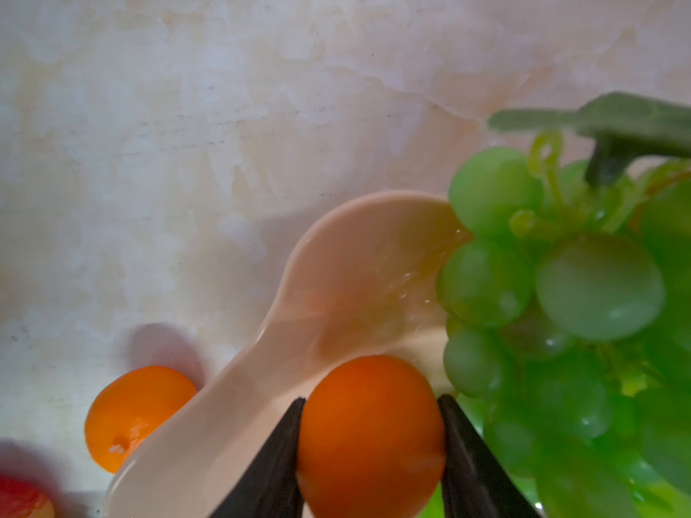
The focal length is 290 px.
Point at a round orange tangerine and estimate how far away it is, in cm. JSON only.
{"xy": [371, 439], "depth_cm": 6.9}
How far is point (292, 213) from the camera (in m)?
0.139
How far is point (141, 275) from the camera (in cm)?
14.4
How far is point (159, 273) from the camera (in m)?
0.144
